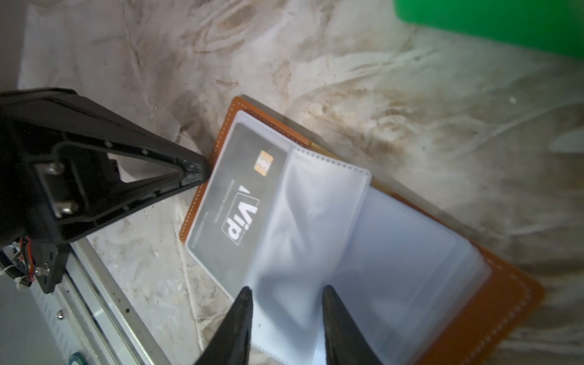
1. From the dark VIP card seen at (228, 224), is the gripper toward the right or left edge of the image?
right
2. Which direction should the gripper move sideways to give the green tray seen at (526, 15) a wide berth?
left
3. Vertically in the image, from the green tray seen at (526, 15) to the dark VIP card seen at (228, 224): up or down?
down
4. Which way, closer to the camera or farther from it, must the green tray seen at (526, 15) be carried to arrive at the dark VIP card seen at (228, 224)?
farther
